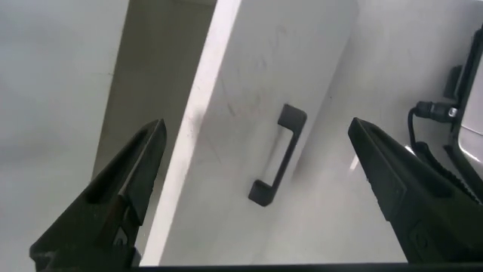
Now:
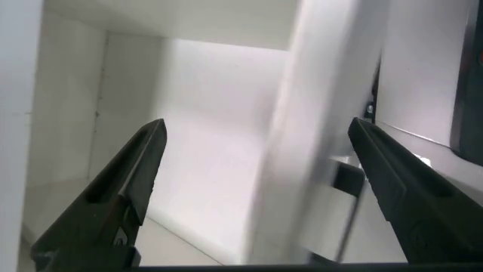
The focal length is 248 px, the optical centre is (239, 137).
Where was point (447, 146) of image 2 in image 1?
out of view
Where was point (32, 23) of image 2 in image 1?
out of view
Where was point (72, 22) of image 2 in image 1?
out of view
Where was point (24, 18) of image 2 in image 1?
out of view
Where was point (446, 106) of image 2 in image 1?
out of view
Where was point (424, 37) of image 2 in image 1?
out of view
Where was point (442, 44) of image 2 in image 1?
out of view
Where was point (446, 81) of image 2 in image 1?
out of view
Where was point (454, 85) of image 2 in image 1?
out of view
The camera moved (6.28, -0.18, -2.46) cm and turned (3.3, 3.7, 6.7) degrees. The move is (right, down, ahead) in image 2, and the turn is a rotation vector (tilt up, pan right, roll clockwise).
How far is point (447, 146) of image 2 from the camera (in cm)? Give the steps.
Same point in image 1: out of view, so can't triangulate
Depth by eye ≈ 34.5 cm
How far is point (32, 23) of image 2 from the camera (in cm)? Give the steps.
Same point in image 1: out of view, so can't triangulate
Depth by eye ≈ 20.9 cm
